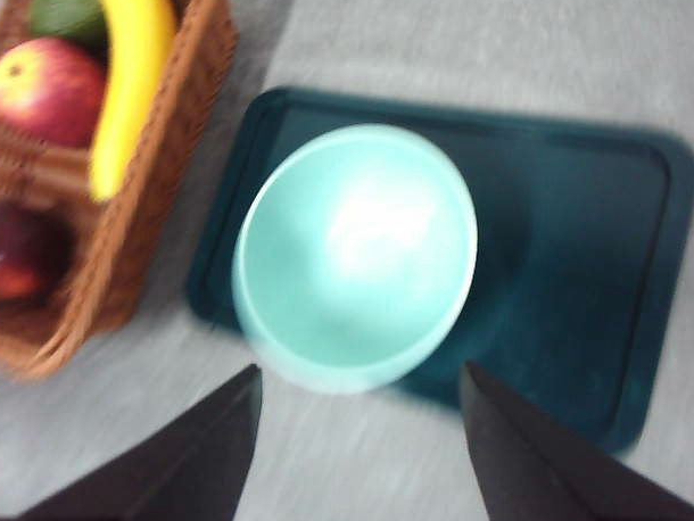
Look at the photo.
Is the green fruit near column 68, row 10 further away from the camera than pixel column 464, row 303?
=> Yes.
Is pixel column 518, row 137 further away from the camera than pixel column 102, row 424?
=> No.
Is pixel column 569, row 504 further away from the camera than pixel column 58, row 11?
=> No.
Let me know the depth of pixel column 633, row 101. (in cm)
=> Around 26.3 cm.
